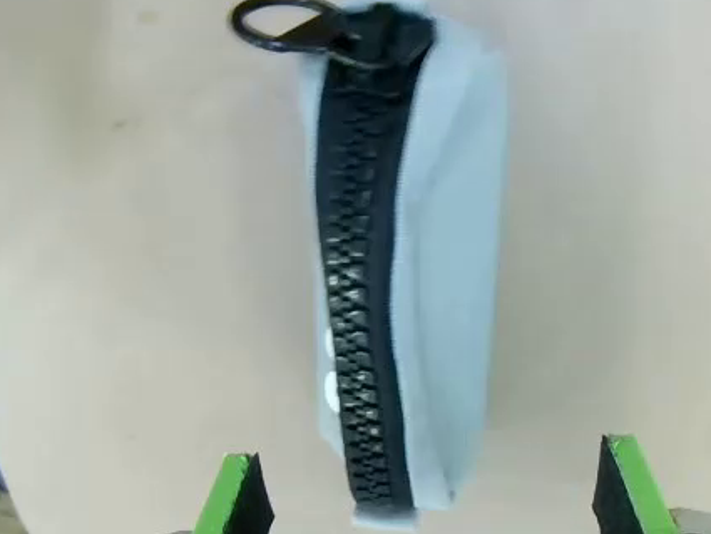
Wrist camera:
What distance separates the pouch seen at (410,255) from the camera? roughly 203 mm
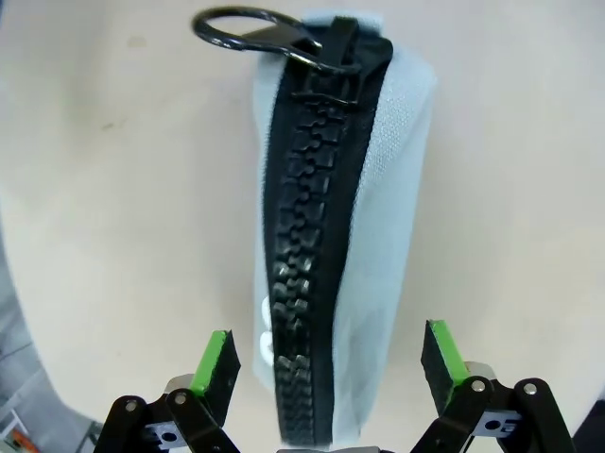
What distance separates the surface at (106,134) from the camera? roughly 200 mm
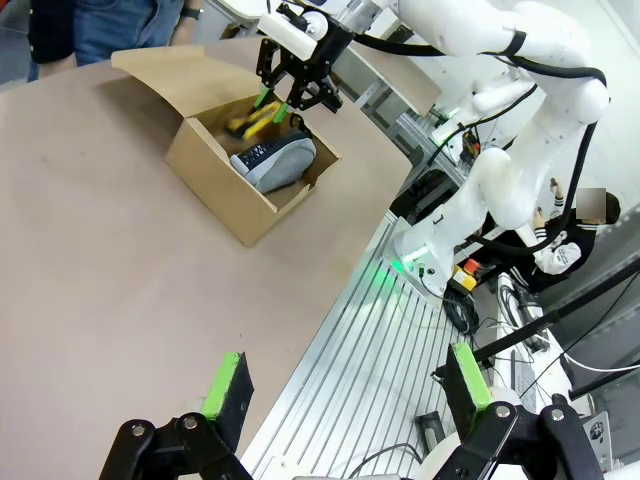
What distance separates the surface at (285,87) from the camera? roughly 842 mm
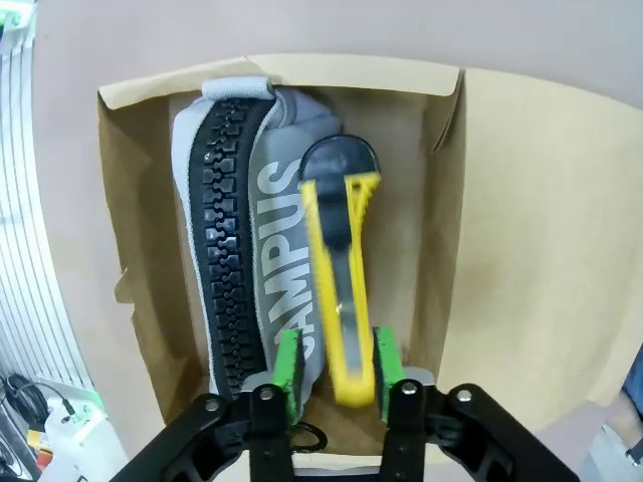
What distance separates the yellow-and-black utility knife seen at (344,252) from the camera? roughly 163 mm
